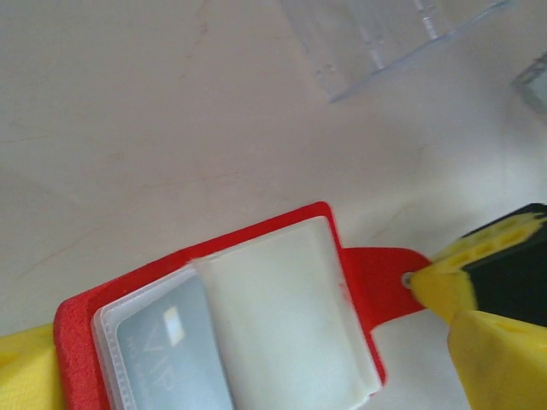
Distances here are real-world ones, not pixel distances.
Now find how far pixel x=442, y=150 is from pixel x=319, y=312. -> 161 mm
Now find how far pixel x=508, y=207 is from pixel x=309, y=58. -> 213 mm
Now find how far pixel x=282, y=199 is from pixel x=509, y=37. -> 333 mm
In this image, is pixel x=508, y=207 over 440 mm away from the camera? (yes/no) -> no
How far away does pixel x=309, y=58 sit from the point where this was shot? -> 203 mm
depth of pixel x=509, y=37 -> 340 mm
